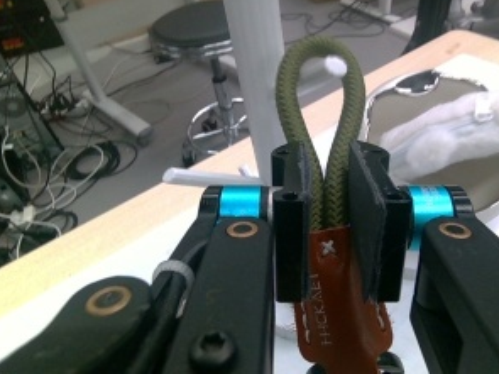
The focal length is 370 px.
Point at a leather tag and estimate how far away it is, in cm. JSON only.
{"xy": [342, 322], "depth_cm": 8.7}
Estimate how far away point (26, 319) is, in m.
0.29
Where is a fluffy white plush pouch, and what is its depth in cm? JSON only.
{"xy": [489, 124], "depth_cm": 20.8}
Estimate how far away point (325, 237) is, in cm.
9.3
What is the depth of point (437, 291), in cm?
7.2
